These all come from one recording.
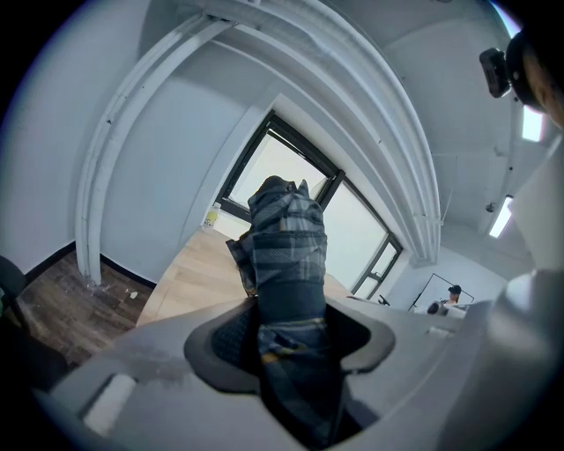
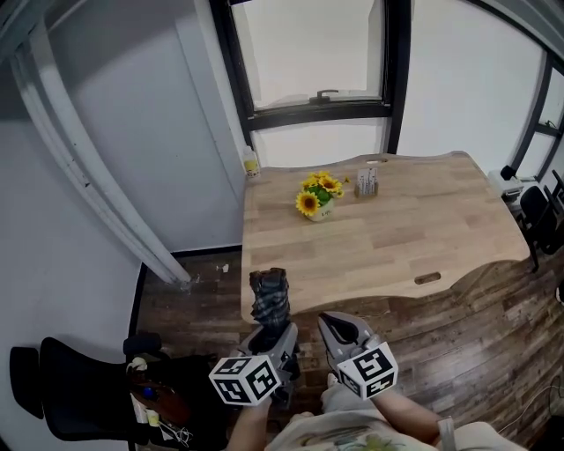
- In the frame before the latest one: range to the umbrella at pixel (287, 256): 3.2in
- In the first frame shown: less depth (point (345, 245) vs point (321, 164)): point (321, 164)
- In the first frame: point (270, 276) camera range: 3.3in
